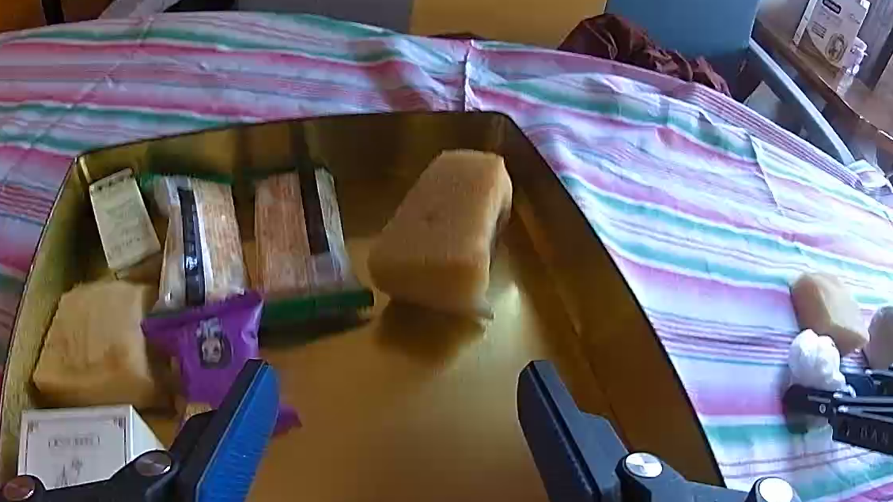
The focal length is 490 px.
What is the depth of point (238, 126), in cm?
27.0
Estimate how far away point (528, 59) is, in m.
0.514
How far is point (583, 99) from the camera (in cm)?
42.5
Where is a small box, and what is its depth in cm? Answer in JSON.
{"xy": [71, 444], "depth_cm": 13.7}
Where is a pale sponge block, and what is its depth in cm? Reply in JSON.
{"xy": [431, 258], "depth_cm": 20.9}
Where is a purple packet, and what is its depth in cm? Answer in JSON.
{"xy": [211, 341], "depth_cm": 19.2}
